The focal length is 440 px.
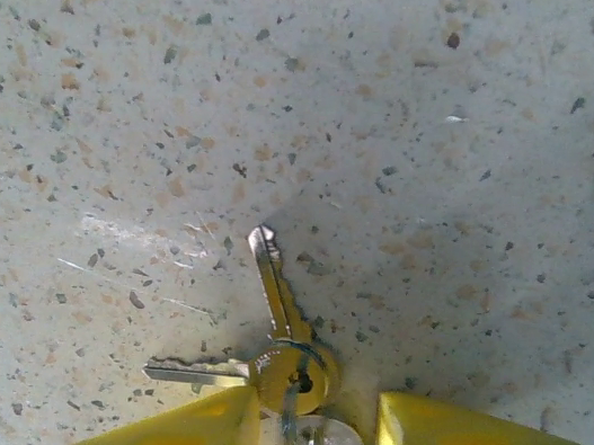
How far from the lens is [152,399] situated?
98 millimetres

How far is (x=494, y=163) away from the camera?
0.239ft

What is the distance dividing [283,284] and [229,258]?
12 mm

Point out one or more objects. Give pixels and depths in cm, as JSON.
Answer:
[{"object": "key", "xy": [274, 279], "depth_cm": 8.5}]

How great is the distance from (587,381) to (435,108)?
6.0cm

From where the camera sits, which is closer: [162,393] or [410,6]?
[410,6]

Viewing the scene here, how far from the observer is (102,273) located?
0.091m

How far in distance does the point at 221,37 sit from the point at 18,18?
0.119 feet

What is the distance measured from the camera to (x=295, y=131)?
77 mm

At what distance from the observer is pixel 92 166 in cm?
8.4

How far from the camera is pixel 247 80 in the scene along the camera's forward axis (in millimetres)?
76

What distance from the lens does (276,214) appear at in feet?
0.267

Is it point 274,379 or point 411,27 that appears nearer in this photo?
point 411,27

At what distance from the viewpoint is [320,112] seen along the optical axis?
0.246 ft

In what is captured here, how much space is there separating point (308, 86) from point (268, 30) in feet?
0.035

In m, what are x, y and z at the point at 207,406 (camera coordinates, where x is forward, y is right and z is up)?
(0.079, -0.016, -0.034)

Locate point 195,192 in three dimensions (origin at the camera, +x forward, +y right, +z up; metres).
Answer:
(0.083, -0.019, 0.006)
